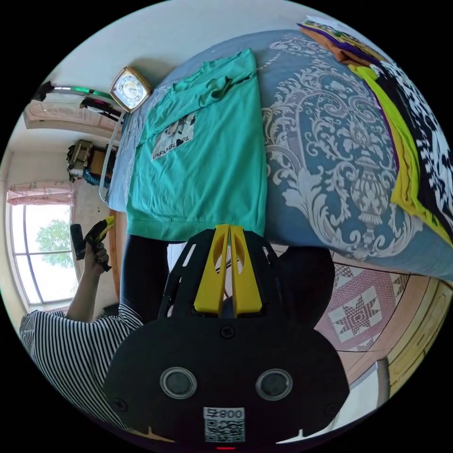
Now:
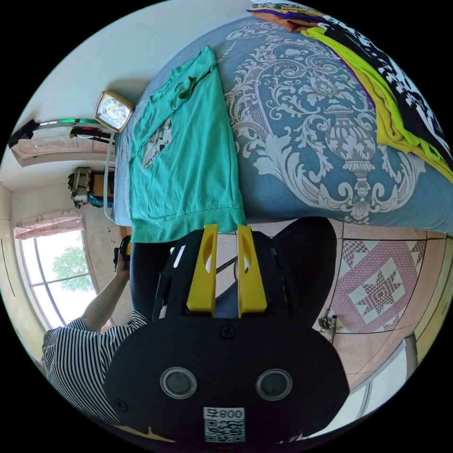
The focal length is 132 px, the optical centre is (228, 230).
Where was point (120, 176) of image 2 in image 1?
[123, 158]
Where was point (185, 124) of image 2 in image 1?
[212, 126]
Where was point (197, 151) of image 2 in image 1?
[224, 161]
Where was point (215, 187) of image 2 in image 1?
[239, 205]
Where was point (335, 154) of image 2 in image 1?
[355, 204]
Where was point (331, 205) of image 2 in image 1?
[340, 245]
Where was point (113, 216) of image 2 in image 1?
[107, 198]
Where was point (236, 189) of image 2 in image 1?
[262, 215]
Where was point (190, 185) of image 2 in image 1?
[210, 195]
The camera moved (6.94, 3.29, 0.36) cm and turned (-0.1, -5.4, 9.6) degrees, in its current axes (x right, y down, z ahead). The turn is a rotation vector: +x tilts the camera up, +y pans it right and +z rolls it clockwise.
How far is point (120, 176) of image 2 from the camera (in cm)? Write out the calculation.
Match in image 1: (123, 158)
Lens distortion: too large to triangulate
Estimated depth ≈ 93.8 cm
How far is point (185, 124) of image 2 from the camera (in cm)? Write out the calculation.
Match in image 1: (212, 126)
Lens distortion: too large to triangulate
Estimated depth ≈ 33.8 cm
